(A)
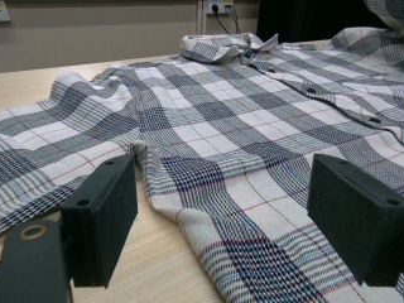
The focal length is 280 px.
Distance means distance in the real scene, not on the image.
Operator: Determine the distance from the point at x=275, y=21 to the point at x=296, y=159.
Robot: 161.8 cm
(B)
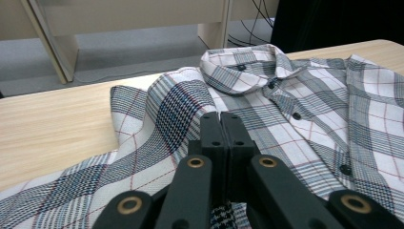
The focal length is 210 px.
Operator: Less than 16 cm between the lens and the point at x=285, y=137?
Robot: no
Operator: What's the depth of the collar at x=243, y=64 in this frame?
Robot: 35.3 cm
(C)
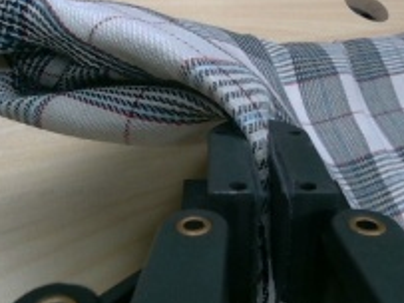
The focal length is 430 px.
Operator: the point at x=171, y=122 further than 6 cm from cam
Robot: yes
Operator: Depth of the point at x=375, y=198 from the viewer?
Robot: 26.1 cm
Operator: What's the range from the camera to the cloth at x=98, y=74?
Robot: 14.2 cm
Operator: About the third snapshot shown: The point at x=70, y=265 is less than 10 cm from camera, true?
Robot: no
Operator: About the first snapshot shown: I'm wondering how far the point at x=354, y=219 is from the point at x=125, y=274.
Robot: 11.1 cm
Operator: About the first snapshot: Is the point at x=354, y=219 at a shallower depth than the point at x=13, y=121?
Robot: yes
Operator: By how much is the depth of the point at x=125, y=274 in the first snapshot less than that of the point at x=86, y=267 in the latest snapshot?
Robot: 7.7 cm
